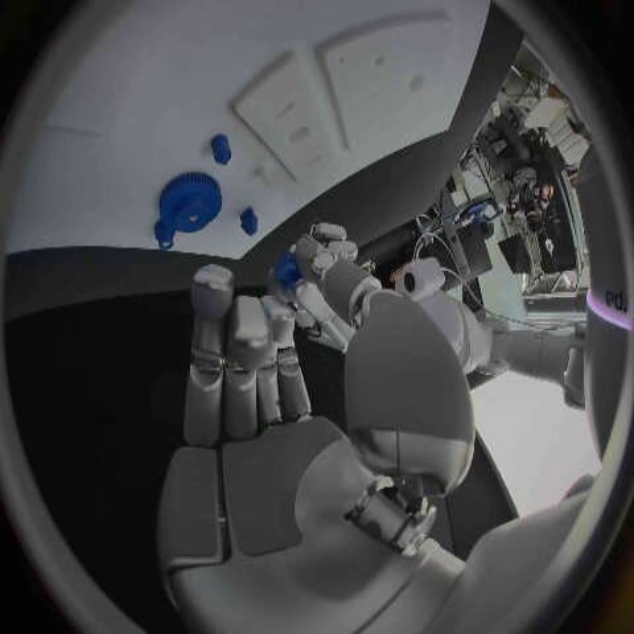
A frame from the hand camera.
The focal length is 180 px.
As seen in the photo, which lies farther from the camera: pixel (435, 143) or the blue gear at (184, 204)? pixel (435, 143)
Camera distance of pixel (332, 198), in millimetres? 269
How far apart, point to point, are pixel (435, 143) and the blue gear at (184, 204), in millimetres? 335
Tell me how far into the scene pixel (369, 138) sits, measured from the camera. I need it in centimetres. 15.7
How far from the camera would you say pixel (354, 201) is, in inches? 11.9
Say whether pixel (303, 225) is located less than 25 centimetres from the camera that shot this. No
